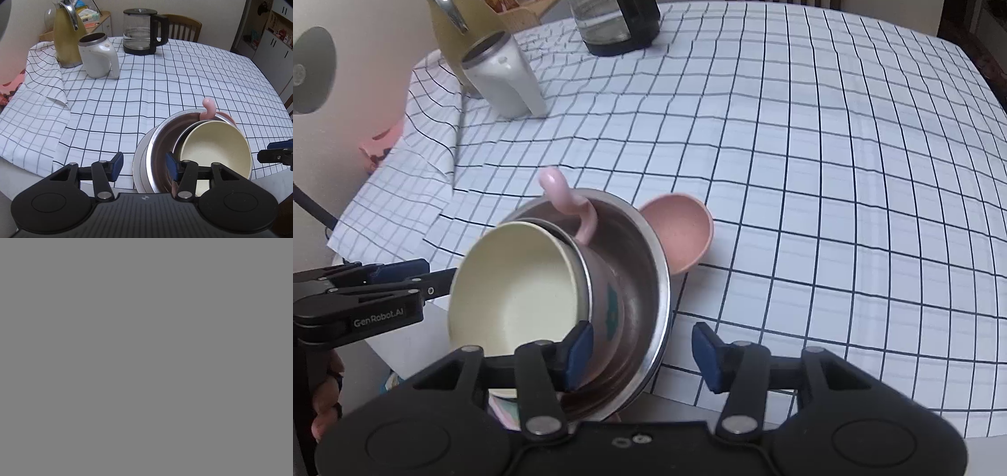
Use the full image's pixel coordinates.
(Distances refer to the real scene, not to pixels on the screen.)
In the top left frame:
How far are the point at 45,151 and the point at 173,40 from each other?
0.728 metres

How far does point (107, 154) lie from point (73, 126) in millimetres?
121

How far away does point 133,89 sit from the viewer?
39.2cm

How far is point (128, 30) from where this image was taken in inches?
16.85

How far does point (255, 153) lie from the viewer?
0.937 ft

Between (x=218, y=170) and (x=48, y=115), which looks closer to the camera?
(x=218, y=170)

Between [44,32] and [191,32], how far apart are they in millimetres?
1265

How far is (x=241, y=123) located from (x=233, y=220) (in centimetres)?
40.3

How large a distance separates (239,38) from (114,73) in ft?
11.119

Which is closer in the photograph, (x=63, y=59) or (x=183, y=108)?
(x=183, y=108)

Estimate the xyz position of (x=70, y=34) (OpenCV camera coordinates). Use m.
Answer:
(-0.258, -0.300, 0.348)

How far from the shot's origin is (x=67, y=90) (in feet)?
1.269

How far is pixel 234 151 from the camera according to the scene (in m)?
0.170

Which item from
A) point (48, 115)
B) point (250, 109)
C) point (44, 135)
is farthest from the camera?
point (250, 109)

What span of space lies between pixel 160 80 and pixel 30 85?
471 mm

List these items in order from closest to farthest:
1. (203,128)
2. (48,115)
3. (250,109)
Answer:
(203,128) → (48,115) → (250,109)

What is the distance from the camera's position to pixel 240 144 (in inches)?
6.52

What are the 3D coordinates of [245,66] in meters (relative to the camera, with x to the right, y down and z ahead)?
(0.548, -0.301, 0.557)

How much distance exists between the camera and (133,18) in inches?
15.13

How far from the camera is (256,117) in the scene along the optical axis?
1.180ft

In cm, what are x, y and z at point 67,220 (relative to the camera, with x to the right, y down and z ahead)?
(-3.1, 3.9, 3.7)

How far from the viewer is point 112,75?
1.416ft

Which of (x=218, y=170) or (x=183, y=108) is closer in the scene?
(x=218, y=170)
